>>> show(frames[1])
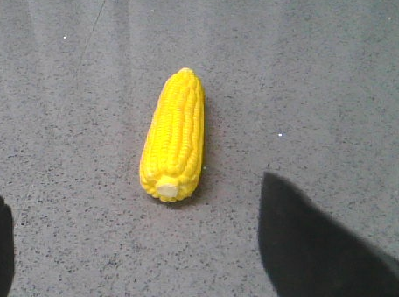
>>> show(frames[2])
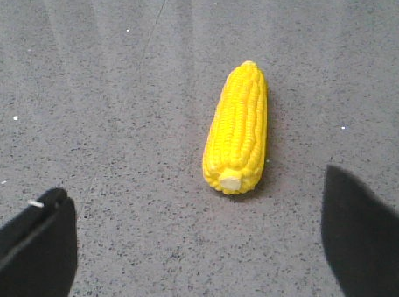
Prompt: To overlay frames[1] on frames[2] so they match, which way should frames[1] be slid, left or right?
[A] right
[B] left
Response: [A]

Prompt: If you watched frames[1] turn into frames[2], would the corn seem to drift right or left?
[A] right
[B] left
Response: [A]

